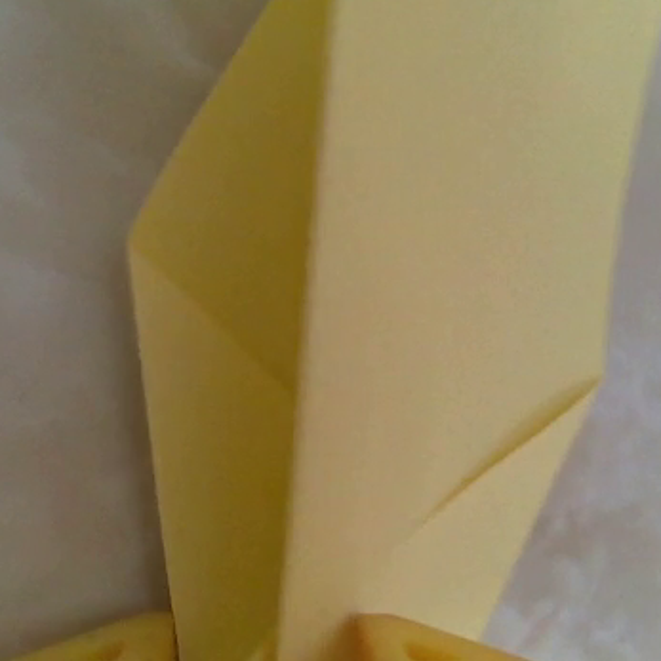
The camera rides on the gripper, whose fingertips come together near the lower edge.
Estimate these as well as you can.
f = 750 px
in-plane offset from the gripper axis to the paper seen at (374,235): Right 14 mm and up 45 mm
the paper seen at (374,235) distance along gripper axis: 27 mm
